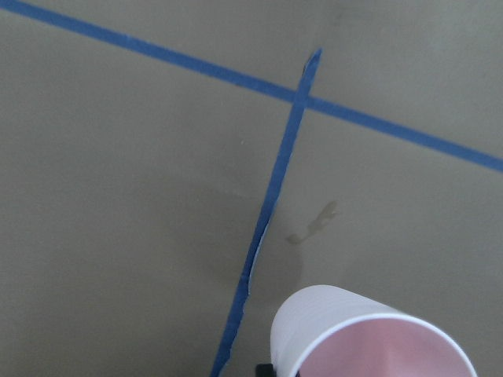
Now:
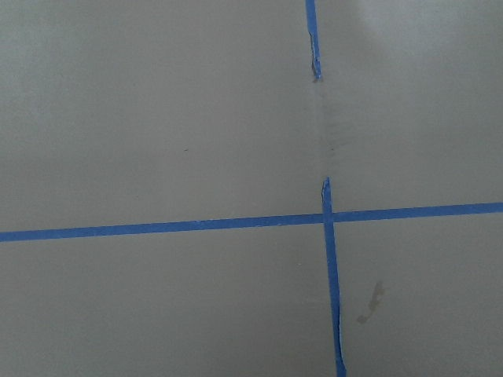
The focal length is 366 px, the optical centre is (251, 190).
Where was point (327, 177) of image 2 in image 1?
[319, 49]
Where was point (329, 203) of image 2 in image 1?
[310, 81]
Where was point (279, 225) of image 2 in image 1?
[235, 83]
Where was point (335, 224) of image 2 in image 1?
[306, 110]
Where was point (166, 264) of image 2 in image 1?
[64, 75]
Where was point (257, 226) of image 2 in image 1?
[206, 74]
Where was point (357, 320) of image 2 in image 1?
[288, 238]
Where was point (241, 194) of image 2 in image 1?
[201, 25]
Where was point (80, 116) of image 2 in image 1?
out of view
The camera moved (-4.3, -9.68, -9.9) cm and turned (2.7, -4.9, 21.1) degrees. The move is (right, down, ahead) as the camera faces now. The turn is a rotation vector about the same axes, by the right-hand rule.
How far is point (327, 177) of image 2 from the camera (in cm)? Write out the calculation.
Same point in image 1: (319, 49)
Lens distortion: small
With the camera's turn undone = (319, 49) rotated by (-2.7, 4.9, -21.1) degrees = (297, 46)
Disparity in y = 46 − 177 = -131 px
Pixels from centre = 46 − 190 = -144 px
Depth = (focal length × move down − pixels from centre × move ahead) / disparity = (366 × (-9.68) − (-144) × (-9.9)) / (-131) = (-3542.88 − 1425.6) / (-131) = -4968.48 / (-131) = 37.9 cm
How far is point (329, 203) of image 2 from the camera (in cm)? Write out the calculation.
Same point in image 1: (310, 81)
Lens distortion: small
With the camera's turn undone = (310, 81) rotated by (-2.7, 4.9, -21.1) degrees = (300, 78)
Disparity in y = 78 − 203 = -125 px
Pixels from centre = 78 − 190 = -112 px
Depth = (focal length × move down − pixels from centre × move ahead) / disparity = (366 × (-9.68) − (-112) × (-9.9)) / (-125) = (-3542.88 − 1108.8) / (-125) = -4651.68 / (-125) = 37.2 cm
